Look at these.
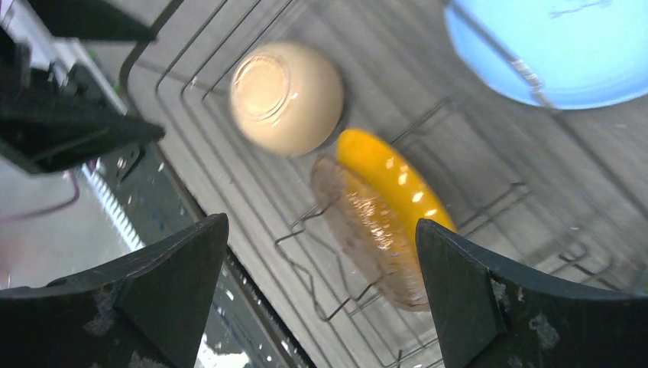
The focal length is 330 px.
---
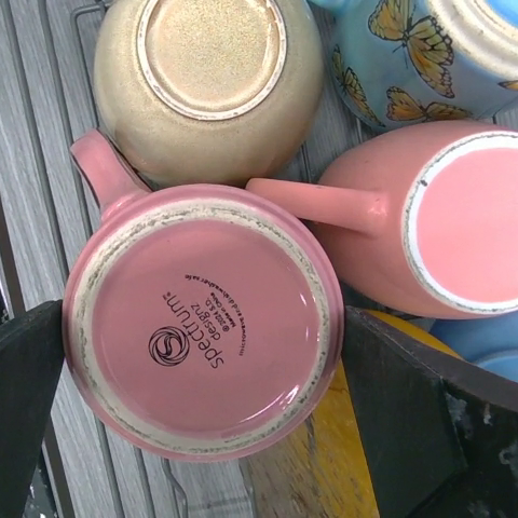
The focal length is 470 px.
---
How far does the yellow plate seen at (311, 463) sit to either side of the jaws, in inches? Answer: right by 1.9 inches
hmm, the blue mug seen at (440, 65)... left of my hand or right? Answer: right
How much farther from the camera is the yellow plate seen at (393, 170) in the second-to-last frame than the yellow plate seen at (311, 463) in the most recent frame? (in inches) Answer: 1.4 inches
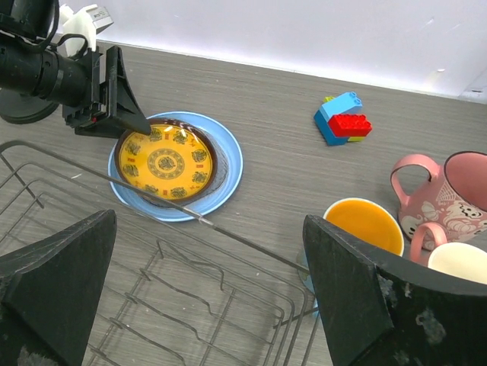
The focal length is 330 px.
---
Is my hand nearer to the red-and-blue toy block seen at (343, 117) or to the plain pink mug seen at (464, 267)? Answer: the plain pink mug
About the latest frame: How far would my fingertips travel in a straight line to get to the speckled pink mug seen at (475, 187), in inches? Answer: 15.7 inches
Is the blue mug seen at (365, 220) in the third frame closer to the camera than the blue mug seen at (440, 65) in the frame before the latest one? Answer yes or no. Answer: no
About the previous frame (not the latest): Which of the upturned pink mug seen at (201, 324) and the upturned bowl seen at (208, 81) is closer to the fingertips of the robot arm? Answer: the upturned pink mug
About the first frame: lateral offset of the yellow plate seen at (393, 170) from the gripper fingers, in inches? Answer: right by 2.0 inches
